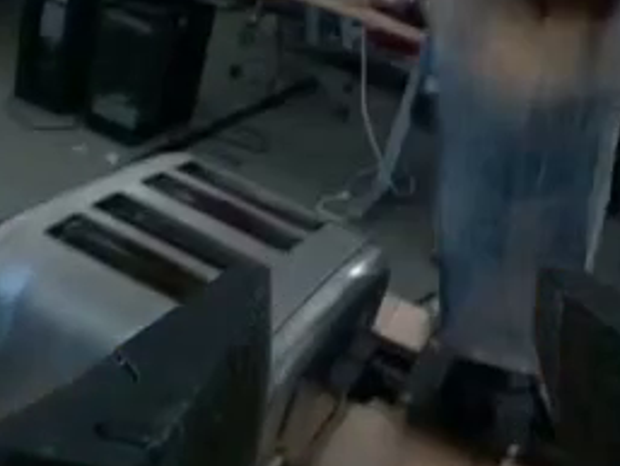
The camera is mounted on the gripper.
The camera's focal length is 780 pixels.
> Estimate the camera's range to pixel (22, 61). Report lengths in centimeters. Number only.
324.5
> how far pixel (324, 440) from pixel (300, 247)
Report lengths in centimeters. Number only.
18.0
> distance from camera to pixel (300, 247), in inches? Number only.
24.2
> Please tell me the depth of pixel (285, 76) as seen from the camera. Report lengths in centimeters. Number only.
414.7
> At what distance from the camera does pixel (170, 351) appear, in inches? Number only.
3.1
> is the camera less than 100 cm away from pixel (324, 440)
Yes
